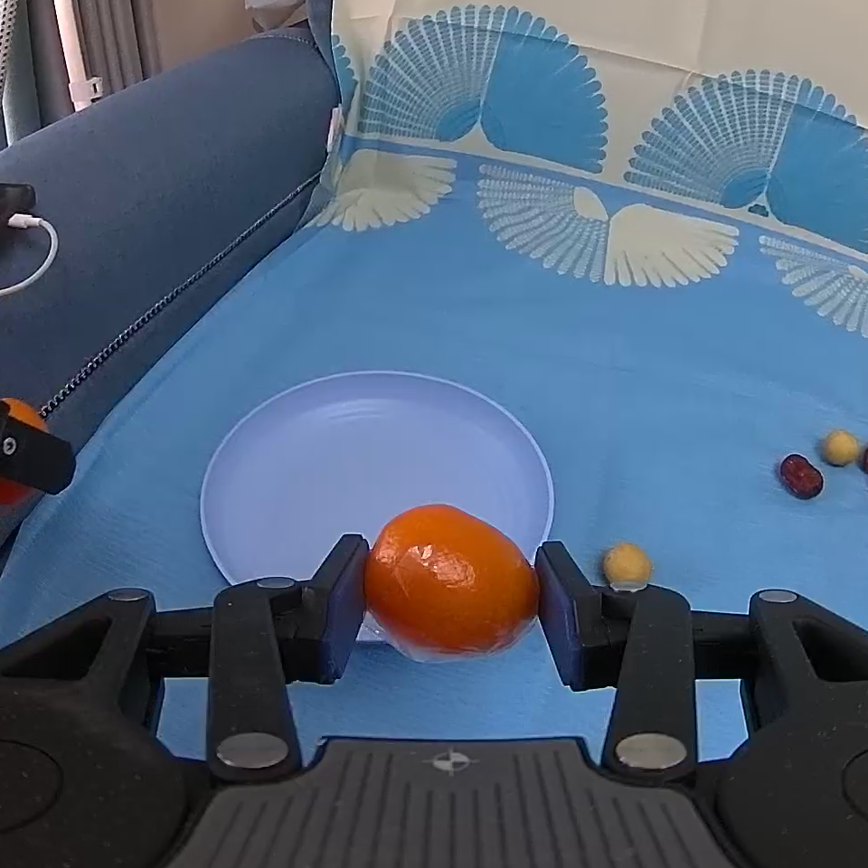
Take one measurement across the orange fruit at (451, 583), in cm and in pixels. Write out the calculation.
True size ~ 2.9 cm
Edges: (451, 506), (451, 654)
Size in pixels = 654 - 506 = 148 px
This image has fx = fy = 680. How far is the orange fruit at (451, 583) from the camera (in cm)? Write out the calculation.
Distance = focal length * true size / size in pixels = 680 * 2.9 / 148 = 13.3 cm
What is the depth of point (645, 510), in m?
0.40
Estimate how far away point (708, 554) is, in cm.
37.5
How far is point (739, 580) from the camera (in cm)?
36.0
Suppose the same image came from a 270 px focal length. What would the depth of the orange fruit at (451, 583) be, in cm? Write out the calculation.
Distance = focal length * true size / size in pixels = 270 * 2.9 / 148 = 5.3 cm
